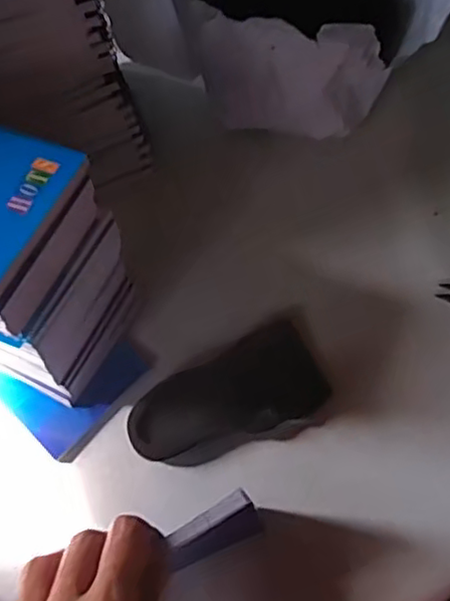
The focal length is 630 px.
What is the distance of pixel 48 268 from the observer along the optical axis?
316mm

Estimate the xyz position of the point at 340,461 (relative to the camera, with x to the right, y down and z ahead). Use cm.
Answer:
(6.8, 9.4, 37.9)

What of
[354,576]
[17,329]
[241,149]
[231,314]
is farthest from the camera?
[241,149]

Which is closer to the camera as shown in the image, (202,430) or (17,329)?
(17,329)

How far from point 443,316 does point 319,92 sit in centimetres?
17.6

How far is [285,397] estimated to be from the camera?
15.57 inches

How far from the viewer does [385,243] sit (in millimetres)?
440

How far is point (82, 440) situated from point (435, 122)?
340 millimetres

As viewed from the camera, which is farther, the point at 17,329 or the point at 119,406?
the point at 119,406

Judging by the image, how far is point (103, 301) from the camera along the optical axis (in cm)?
39.0

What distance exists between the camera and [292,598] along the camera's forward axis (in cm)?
34.2

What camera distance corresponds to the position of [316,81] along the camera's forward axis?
0.427 meters

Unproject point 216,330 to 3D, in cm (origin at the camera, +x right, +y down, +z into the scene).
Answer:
(-0.5, 1.9, 42.7)

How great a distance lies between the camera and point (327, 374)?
0.402m

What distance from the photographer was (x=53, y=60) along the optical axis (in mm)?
374

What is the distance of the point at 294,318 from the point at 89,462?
157 mm

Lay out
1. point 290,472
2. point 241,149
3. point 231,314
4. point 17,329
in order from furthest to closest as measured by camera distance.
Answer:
point 241,149
point 231,314
point 290,472
point 17,329

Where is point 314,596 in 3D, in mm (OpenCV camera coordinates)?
(48, 154, 342)

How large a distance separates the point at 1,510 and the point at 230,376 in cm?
29.6

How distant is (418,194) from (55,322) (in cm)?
26.9

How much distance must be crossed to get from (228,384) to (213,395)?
0.038ft

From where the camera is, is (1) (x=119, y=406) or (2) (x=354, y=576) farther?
(1) (x=119, y=406)

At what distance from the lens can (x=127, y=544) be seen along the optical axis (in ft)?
0.947
